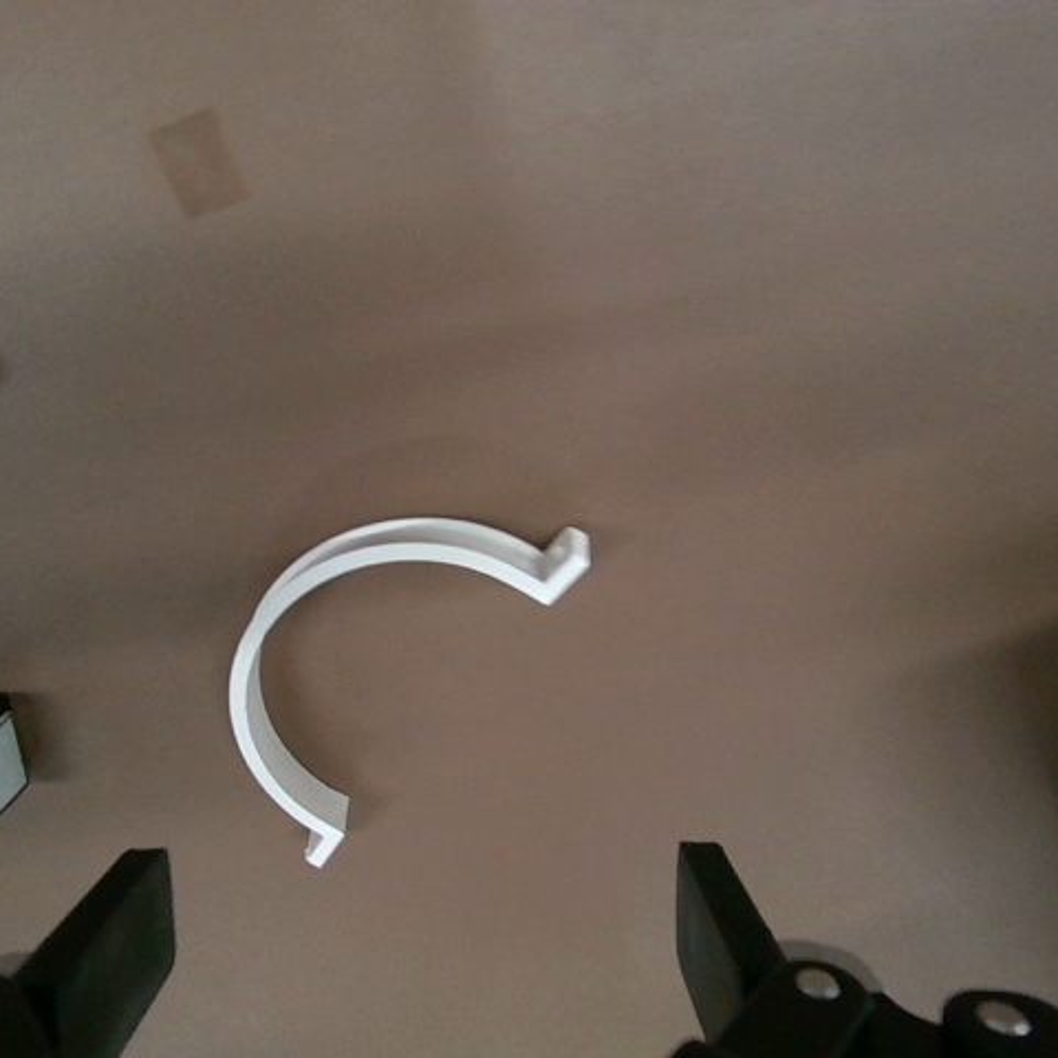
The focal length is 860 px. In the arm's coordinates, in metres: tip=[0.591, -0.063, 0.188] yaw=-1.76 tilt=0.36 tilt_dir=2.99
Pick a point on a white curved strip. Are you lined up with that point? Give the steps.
White curved strip: at (448, 541)
Spot straight below the gripper: (447, 484)
Error right in the image ≈ 0.000 m
Error up in the image ≈ -0.019 m
Image right, in the arm's axes = (cos(yaw), sin(yaw)) = (cos(-1.76), sin(-1.76)) = (-0.188, -0.982)
Image up, in the arm's axes = (-sin(yaw), cos(yaw)) = (0.982, -0.188)
Move = error right × image right + error up × image up = 0.000 × (-0.188, -0.982) + (-0.019) × (0.982, -0.188) = (-0.019, 0.004) m
Goal = tip + move = (0.591, -0.063) + (-0.019, 0.004) = (0.572, -0.059) m
Distance to move = √((-0.019)² + 0.004²) = 0.019 m
Lined up (within 0.02 m)? 0.019 < 0.02, so yes
